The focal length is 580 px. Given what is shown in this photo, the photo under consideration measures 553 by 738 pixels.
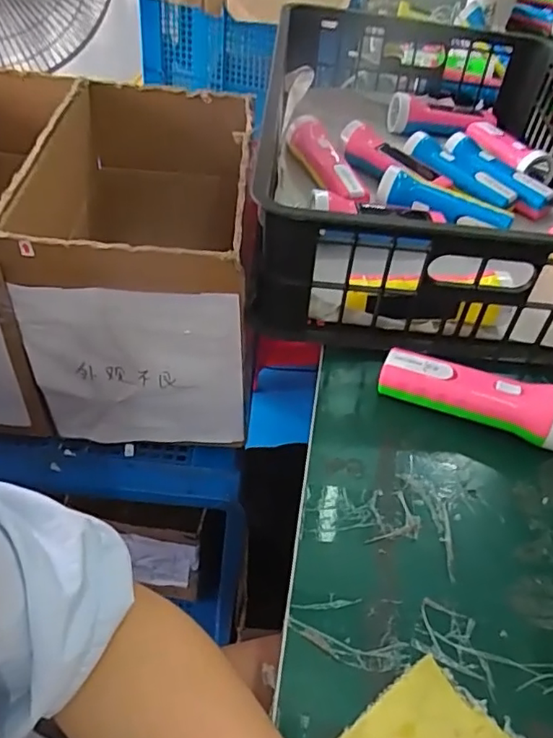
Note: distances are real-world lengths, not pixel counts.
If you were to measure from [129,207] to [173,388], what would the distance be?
375 mm

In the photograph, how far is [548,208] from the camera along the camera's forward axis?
0.749m

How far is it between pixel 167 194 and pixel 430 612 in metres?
0.691

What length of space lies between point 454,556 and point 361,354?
216 millimetres

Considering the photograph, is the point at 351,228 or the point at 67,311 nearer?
the point at 351,228

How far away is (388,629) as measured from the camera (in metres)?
0.361

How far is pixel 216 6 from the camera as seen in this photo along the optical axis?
1.267 metres

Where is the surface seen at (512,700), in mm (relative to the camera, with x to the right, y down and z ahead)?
(147, 205, 331)

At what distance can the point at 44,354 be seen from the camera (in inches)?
23.42

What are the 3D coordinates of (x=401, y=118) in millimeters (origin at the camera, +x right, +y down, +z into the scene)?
(183, -357, 874)

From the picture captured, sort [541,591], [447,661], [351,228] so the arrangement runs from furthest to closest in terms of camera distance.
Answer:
[351,228]
[541,591]
[447,661]

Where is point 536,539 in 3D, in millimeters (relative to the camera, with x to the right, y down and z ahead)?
(197, 130, 416)

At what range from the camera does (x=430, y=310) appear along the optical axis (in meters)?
0.564

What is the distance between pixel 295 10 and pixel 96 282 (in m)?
0.584

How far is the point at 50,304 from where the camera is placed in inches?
21.67

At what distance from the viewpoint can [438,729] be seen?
12.43 inches

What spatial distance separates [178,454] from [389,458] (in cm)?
31.4

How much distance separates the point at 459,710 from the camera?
32.4 cm

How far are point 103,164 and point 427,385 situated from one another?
567 mm

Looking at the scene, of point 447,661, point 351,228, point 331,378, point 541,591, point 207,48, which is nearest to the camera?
point 447,661

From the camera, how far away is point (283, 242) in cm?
49.9

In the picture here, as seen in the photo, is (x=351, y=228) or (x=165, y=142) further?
(x=165, y=142)
